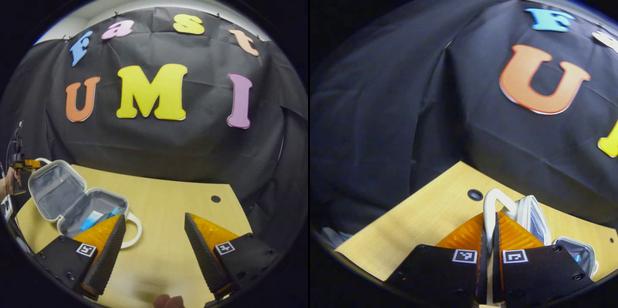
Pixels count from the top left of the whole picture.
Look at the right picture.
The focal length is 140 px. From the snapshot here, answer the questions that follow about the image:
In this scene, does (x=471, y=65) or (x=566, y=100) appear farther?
(x=471, y=65)

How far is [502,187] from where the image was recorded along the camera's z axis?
48.5 cm

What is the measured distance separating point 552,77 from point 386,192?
89.3 cm

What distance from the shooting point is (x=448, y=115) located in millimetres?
517

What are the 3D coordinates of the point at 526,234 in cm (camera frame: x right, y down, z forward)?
(4.3, 7.0, 7.8)

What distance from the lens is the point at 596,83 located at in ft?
0.799

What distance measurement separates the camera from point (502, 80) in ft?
1.310

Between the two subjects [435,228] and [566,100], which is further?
[566,100]

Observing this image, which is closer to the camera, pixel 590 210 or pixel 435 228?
pixel 435 228

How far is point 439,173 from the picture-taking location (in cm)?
63.4

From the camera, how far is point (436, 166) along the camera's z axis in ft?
2.031

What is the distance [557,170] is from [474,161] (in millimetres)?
321

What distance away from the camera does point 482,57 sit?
1.268 feet

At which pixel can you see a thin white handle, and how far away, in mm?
(490, 209), 116 mm

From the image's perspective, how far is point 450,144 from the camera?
1.855 ft

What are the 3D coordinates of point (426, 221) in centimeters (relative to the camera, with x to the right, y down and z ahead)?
(-9.3, 17.2, 27.2)

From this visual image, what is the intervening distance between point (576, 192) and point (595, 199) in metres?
0.130

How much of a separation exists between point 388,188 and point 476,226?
62.7 centimetres
